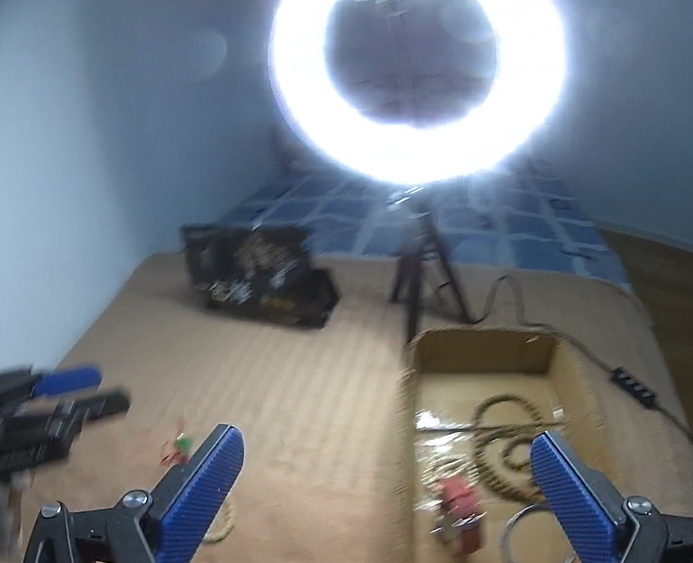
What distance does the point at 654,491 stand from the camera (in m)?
0.194

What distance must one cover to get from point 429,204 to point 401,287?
160 millimetres

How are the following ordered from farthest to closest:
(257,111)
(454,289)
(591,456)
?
1. (257,111)
2. (454,289)
3. (591,456)

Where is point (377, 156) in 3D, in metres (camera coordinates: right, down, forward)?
(0.028, -0.125, 0.331)

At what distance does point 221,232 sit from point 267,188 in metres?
0.717

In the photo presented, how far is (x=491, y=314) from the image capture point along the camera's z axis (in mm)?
461

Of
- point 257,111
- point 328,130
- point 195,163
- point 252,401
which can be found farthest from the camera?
point 257,111

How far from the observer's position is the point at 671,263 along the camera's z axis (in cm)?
113.2

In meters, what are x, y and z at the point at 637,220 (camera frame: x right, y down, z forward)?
(1.482, -0.381, 1.313)

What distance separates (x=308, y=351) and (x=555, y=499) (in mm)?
387

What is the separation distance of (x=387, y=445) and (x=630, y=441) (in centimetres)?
27.7

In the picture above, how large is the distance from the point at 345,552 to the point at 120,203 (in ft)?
2.438

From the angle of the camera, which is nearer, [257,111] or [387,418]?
[387,418]

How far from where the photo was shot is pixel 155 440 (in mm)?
338

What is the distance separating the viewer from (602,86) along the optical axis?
3.466 ft

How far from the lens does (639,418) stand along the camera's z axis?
0.271m

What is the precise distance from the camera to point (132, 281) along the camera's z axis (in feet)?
2.145

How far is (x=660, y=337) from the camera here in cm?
79.3

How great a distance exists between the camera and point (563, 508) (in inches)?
2.64

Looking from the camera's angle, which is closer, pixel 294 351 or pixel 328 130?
pixel 328 130

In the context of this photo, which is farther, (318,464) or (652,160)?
(652,160)

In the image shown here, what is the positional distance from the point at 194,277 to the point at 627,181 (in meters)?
1.829

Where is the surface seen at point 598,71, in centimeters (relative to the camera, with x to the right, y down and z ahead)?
(106.1, -100.1, 102.5)
